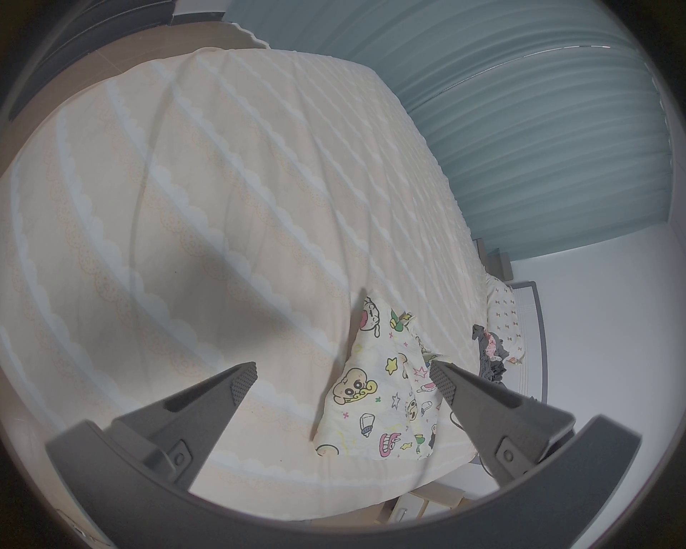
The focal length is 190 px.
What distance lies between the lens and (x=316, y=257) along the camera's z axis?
22.0cm

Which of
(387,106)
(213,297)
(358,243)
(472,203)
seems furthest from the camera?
(472,203)

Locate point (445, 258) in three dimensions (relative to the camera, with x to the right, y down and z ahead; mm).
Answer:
(353, -53, 579)

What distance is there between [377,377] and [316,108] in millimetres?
450

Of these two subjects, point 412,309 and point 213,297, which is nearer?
point 213,297

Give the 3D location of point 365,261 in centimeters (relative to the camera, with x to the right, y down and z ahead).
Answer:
(3.7, -2.0, 28.0)

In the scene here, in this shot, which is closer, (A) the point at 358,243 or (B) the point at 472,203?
(A) the point at 358,243

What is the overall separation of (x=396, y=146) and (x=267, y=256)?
52.2 centimetres

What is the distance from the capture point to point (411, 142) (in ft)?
2.14

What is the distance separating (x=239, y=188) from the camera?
0.17 meters

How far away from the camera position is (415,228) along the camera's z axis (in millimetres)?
439

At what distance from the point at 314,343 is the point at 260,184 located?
18.7 cm

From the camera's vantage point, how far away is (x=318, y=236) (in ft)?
0.75

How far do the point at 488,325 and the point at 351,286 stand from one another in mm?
1320

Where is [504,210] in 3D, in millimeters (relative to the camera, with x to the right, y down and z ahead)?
(1359, -534, 1179)

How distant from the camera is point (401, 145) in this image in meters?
0.54

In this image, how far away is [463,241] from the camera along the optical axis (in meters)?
0.89

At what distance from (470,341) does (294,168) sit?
2.924 ft

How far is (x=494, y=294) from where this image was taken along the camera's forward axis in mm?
1157

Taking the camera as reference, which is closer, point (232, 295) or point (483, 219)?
point (232, 295)

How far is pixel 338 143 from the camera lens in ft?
0.98

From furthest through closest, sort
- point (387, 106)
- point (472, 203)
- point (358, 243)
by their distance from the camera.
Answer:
1. point (472, 203)
2. point (387, 106)
3. point (358, 243)

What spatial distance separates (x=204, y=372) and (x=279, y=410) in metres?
0.08
